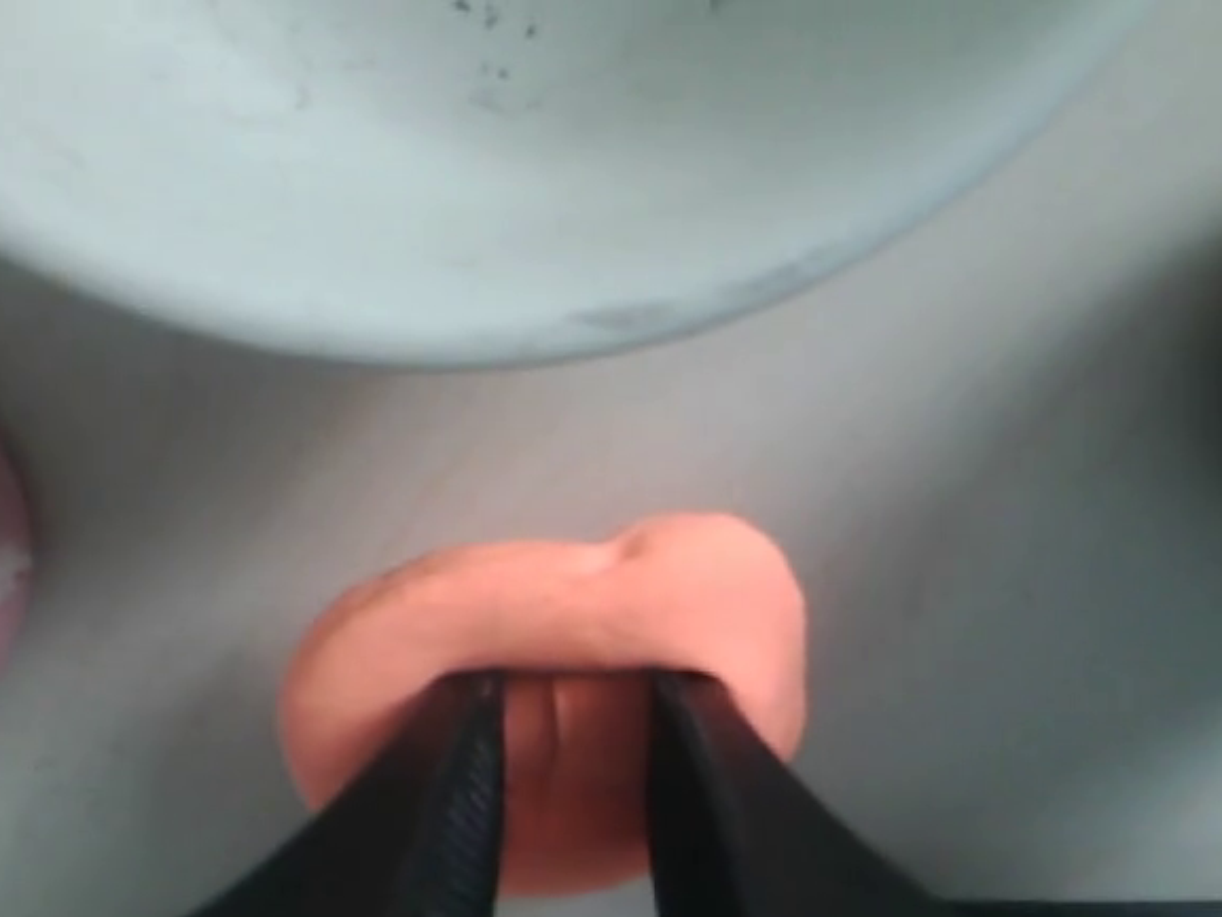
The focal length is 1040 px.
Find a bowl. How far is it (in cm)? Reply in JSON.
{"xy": [384, 181], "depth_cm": 9.7}
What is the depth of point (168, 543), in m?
0.136
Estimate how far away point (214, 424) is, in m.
0.133
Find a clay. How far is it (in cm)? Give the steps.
Position in the image: (687, 591)
Opposite edges: (523, 542), (576, 889)
Size in the image = sqrt((576 - 523)**2 + (889 - 542)**2) = 351 px
True size ~ 4.0 cm
Depth = focal length * true size / size in the image = 1040 * 4.0 / 351 = 11.9 cm
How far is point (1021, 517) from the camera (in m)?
0.147
